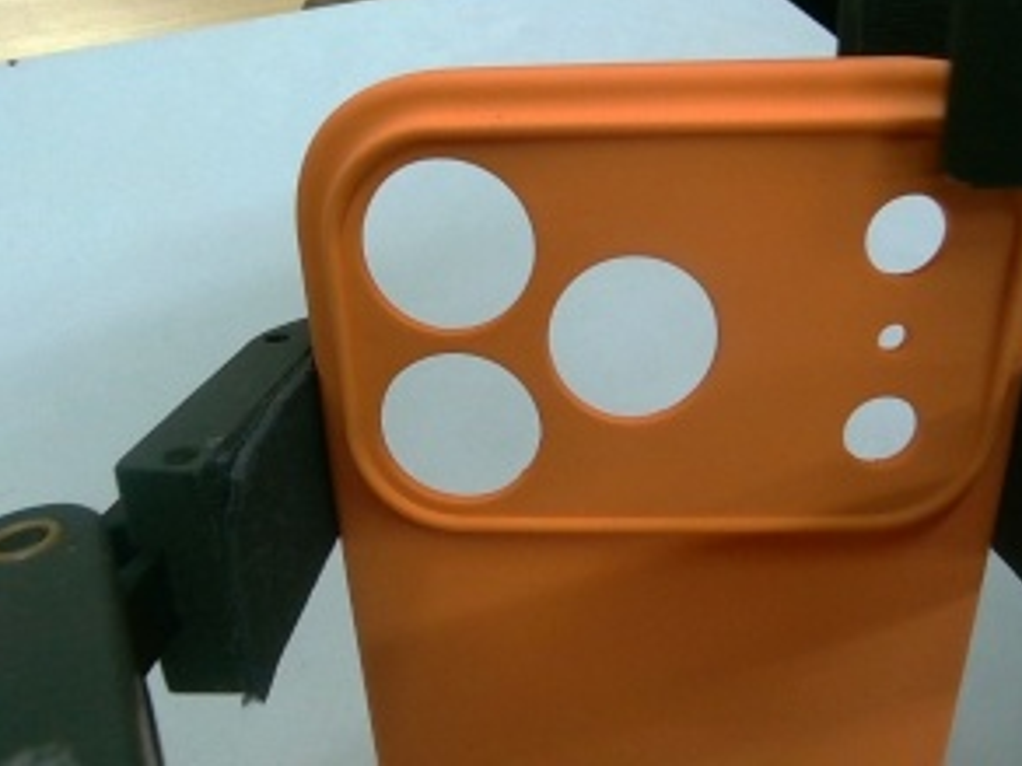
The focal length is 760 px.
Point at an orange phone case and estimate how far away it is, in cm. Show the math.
Location: (698, 599)
Opposite edges: (327, 412), (1013, 412)
Apparent size = 1013 - 327 = 686 px
Physical size ~ 6.8 cm
Distance from the camera = focal length * physical size / apparent size = 760 * 6.8 / 686 = 7.5 cm
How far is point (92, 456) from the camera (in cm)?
19.6
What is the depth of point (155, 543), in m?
0.07
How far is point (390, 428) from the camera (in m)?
0.22
